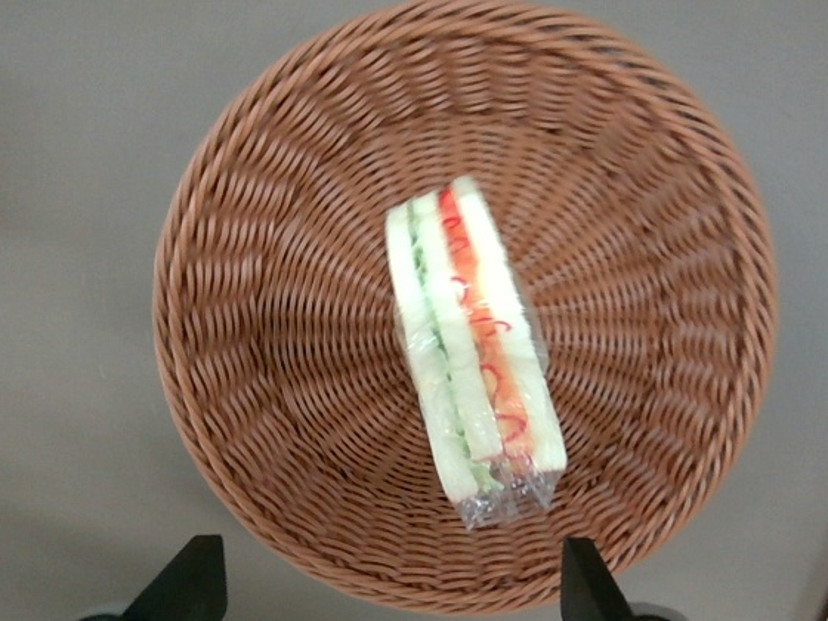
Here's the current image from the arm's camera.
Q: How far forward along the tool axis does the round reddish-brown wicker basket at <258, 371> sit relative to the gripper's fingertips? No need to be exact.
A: 16 centimetres
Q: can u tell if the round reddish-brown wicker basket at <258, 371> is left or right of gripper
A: Left
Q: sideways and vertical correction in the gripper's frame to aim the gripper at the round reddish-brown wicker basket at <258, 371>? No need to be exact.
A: Left by 9 centimetres, then up by 2 centimetres
